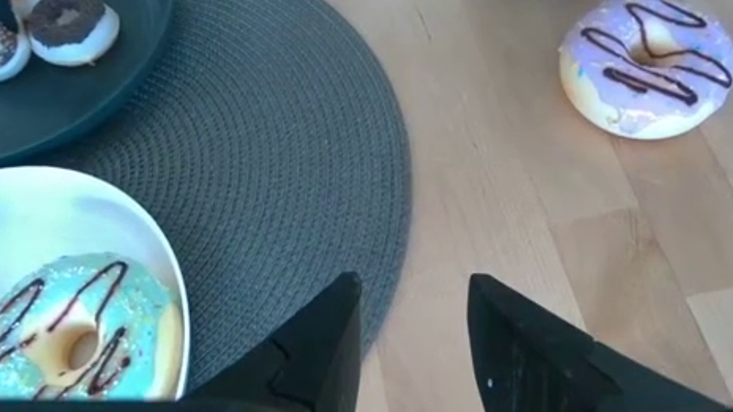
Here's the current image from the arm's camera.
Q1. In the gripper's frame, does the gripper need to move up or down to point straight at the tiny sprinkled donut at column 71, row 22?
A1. up

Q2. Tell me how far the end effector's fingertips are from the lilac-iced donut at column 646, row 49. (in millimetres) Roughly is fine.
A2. 225 millimetres

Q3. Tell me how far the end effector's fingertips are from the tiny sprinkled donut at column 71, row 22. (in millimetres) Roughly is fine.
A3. 295 millimetres

